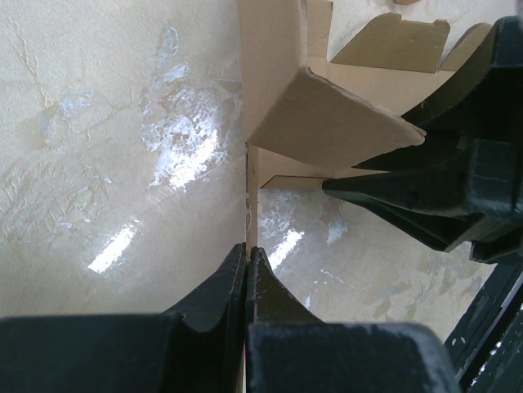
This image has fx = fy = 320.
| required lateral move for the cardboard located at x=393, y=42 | right |
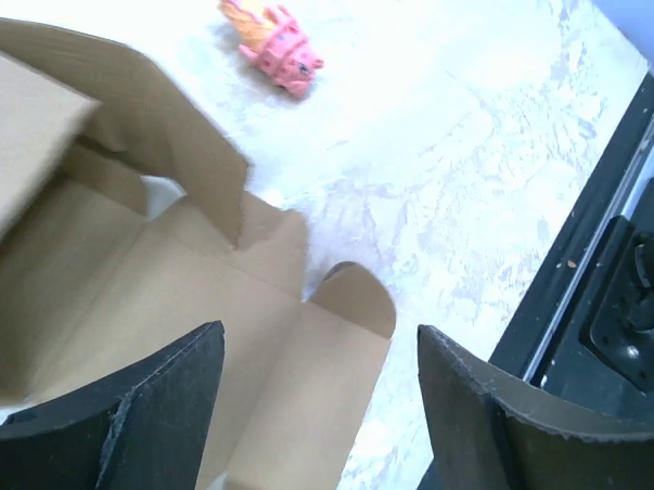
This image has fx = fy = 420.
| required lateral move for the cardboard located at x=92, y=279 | left |
